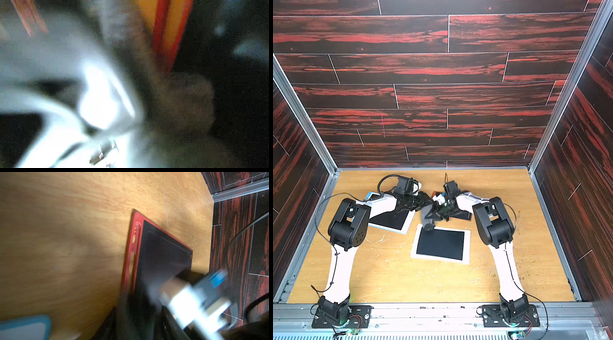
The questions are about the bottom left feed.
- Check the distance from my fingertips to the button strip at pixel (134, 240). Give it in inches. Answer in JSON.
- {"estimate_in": 2.7}
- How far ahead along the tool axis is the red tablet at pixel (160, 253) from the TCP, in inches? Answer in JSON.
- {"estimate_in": 2.7}
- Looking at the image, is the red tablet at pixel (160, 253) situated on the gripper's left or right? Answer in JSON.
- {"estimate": "right"}
